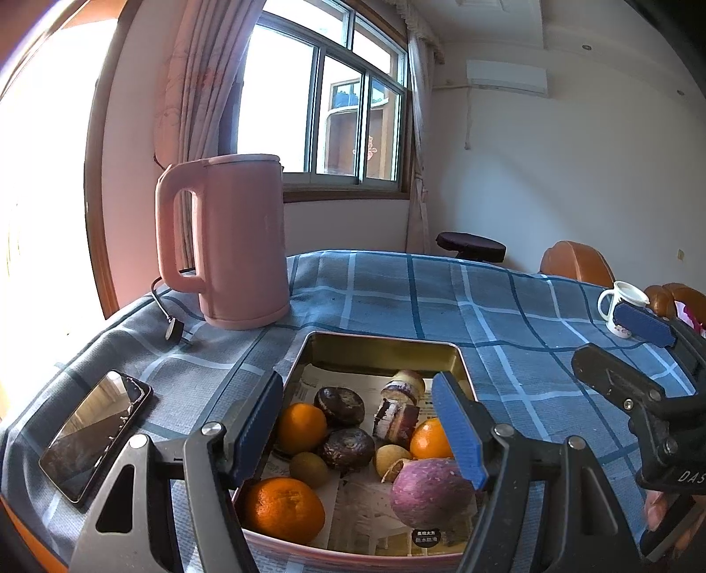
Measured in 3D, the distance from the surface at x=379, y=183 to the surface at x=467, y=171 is 95.7 cm.
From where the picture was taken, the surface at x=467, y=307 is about 40.8 cm away.
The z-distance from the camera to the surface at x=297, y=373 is 22.6 cm.
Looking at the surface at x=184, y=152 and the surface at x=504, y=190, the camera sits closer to the surface at x=184, y=152.
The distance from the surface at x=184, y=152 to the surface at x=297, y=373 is 86.7 cm.
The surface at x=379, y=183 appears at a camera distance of 202.6 cm.
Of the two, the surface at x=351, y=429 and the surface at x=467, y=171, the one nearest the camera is the surface at x=351, y=429.
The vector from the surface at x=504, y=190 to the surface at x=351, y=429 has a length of 262.5 cm.
